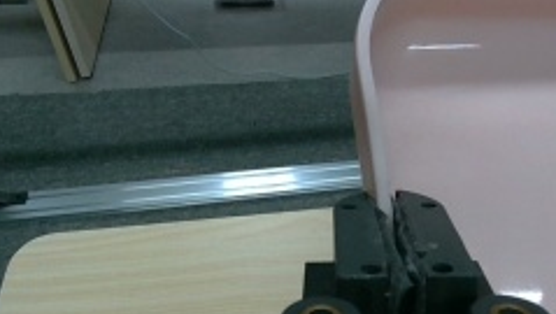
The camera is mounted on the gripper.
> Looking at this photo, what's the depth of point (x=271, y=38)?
177 cm.
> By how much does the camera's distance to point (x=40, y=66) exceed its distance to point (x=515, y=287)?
149 cm.
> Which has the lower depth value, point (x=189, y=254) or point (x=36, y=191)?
Point (x=189, y=254).
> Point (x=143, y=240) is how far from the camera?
35 cm.
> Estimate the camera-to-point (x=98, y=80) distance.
159 cm.
